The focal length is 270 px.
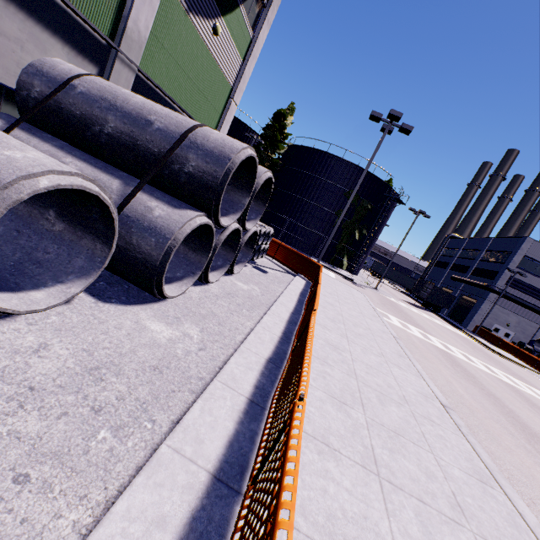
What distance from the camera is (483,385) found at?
12.1 metres

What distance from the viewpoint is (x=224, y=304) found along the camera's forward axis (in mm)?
6922

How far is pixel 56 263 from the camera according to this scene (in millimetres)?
4375

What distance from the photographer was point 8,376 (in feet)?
8.82

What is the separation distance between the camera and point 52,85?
6090 millimetres

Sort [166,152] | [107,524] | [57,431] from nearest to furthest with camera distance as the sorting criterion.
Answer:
[107,524]
[57,431]
[166,152]

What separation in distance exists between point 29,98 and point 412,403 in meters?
11.2

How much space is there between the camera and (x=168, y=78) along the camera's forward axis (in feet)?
36.9

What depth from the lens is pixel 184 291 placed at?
20.7 feet

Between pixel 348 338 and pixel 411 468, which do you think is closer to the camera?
pixel 411 468

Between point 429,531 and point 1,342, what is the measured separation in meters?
5.26

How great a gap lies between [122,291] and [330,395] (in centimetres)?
435

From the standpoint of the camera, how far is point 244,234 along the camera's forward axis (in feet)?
29.7

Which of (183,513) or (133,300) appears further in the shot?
(133,300)

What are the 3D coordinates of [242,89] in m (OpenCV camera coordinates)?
(-1.67, -10.98, 16.45)

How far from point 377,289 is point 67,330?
3231 centimetres

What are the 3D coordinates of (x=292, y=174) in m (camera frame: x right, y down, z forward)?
(2.94, -12.60, 35.53)

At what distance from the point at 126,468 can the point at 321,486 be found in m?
2.02

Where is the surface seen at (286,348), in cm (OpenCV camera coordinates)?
(36, 169, 584)

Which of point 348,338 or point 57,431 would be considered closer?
point 57,431

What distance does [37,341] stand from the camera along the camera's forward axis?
10.6ft

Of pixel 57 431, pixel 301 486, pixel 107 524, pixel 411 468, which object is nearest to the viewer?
pixel 107 524

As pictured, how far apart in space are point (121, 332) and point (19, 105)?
648 cm
